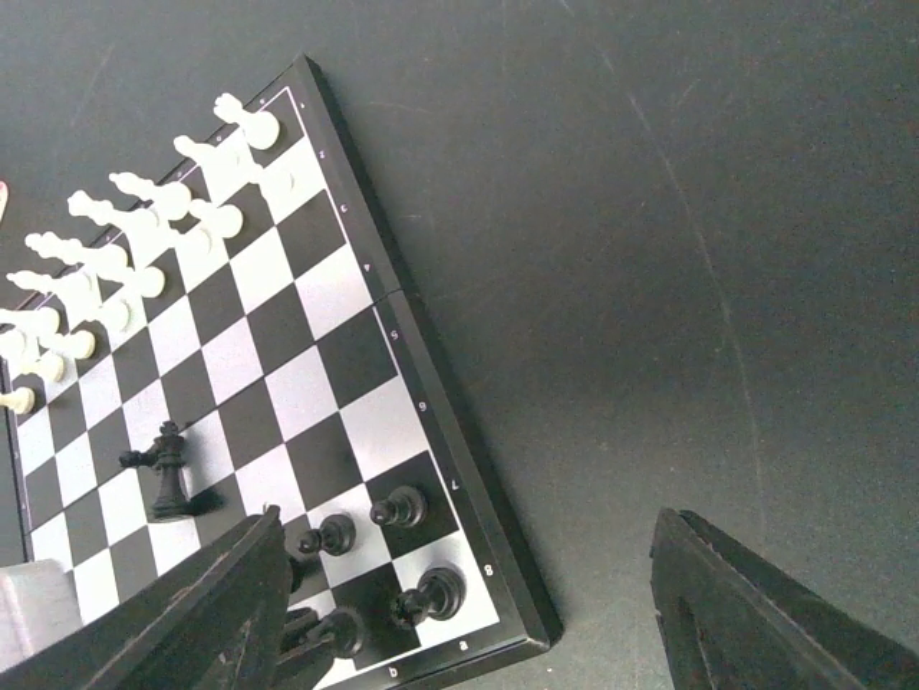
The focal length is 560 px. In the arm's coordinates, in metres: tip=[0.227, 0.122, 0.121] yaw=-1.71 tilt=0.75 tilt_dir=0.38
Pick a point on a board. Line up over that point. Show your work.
Board: pixel (282, 348)
Going straight down, the gripper lands at: (603, 493)
Gap right in the picture ≈ -0.134 m
Gap up in the picture ≈ 0.059 m
Picture right, in the arm's axes = (cos(yaw), sin(yaw)) = (cos(-1.71), sin(-1.71)) = (-0.139, -0.990)
Picture up, in the arm's axes = (-sin(yaw), cos(yaw)) = (0.990, -0.139)
Move = gap right × picture right + gap up × picture up = -0.134 × (-0.139, -0.990) + 0.059 × (0.990, -0.139) = (0.077, 0.124) m
Goal = tip + move = (0.227, 0.122) + (0.077, 0.124) = (0.304, 0.246) m
Distance to move = √(0.077² + 0.124²) = 0.146 m
Lined up before moving (within 0.02 m)? 0.146 ≥ 0.02, so no
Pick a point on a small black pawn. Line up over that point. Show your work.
Small black pawn: pixel (336, 532)
Going straight down, the gripper lands at: (603, 493)
Gap right in the picture ≈ -0.097 m
Gap up in the picture ≈ -0.017 m
Picture right, in the arm's axes = (cos(yaw), sin(yaw)) = (cos(-1.71), sin(-1.71)) = (-0.139, -0.990)
Picture up, in the arm's axes = (-sin(yaw), cos(yaw)) = (0.990, -0.139)
Move = gap right × picture right + gap up × picture up = -0.097 × (-0.139, -0.990) + (-0.017) × (0.990, -0.139) = (-0.003, 0.098) m
Goal = tip + move = (0.227, 0.122) + (-0.003, 0.098) = (0.224, 0.220) m
Distance to move = √((-0.003)² + 0.098²) = 0.098 m
Lined up before moving (within 0.02 m)? 0.098 ≥ 0.02, so no
